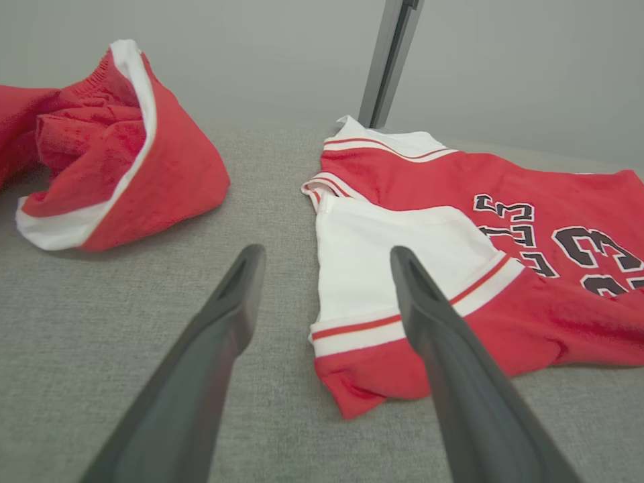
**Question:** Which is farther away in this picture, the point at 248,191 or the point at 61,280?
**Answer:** The point at 248,191 sits farther back.

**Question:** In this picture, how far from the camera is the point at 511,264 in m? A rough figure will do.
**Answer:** Depth: 0.22 metres.

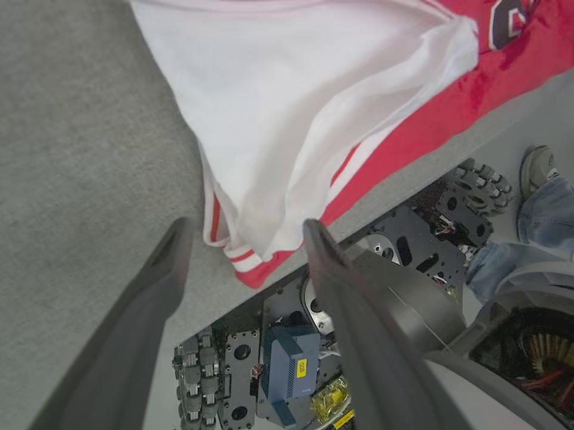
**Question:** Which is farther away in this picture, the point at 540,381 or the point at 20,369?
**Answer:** The point at 540,381 sits farther back.

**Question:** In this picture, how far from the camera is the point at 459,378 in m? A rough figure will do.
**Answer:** Depth: 0.21 metres.

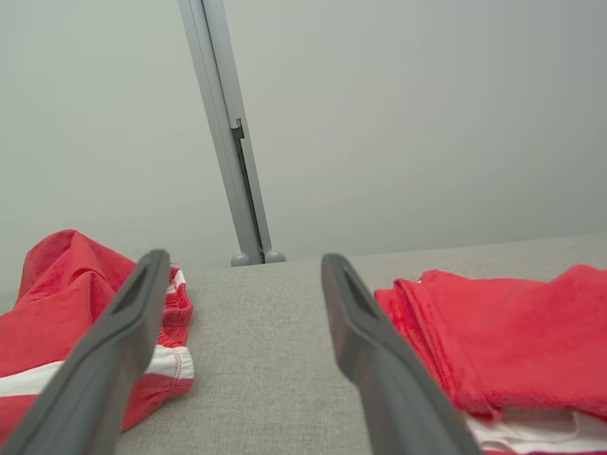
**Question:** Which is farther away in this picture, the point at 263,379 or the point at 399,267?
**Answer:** The point at 399,267 sits farther back.

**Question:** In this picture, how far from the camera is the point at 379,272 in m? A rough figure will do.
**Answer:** Depth: 0.41 metres.

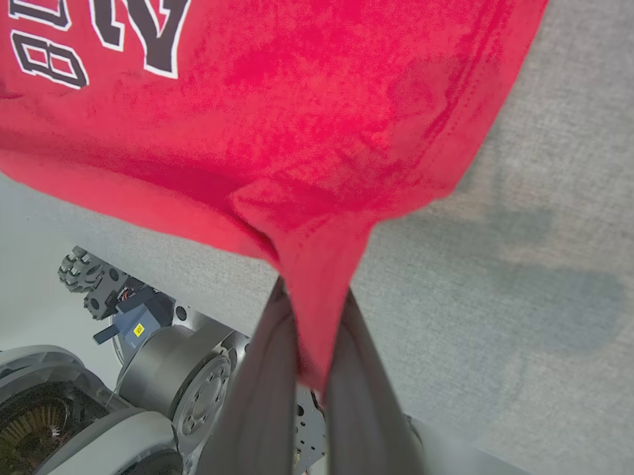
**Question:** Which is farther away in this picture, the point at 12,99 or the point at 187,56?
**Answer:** The point at 12,99 sits farther back.

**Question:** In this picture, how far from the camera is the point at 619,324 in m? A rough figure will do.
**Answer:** Depth: 0.14 metres.

